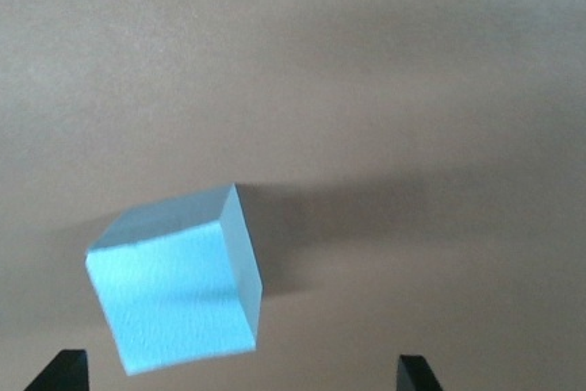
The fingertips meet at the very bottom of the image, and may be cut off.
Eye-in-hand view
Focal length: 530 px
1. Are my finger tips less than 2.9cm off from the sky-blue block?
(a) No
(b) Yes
a
